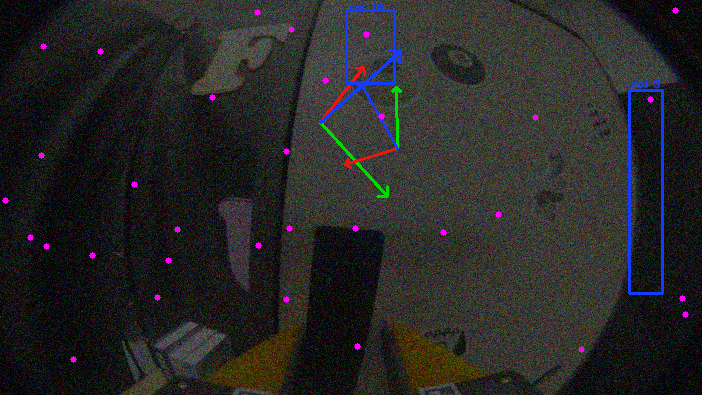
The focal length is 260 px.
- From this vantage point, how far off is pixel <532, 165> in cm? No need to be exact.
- 16 centimetres
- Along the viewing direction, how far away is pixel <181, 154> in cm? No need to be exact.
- 59 centimetres
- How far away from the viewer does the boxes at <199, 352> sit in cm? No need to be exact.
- 34 centimetres
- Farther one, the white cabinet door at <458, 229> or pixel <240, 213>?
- pixel <240, 213>
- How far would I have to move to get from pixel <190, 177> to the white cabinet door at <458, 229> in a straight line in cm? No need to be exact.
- 67 centimetres
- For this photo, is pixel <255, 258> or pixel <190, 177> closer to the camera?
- pixel <255, 258>
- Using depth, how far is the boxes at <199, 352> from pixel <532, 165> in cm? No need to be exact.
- 59 centimetres
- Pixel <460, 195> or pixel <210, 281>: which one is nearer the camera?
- pixel <460, 195>
